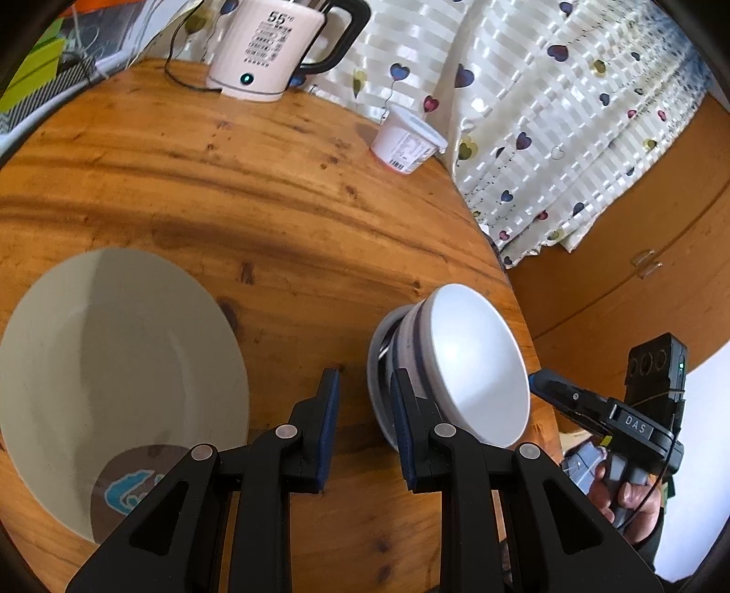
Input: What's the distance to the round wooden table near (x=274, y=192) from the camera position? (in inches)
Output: 9.8 inches, roughly.
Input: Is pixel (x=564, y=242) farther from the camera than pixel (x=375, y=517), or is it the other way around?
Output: It's pixel (x=564, y=242).
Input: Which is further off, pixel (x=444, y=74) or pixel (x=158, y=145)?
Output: That's pixel (x=444, y=74).
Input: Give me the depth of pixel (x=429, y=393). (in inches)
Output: 5.1 inches, roughly.
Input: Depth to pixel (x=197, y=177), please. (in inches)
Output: Looks like 8.0 inches.
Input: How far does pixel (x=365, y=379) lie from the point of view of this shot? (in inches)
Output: About 8.0 inches from the camera.
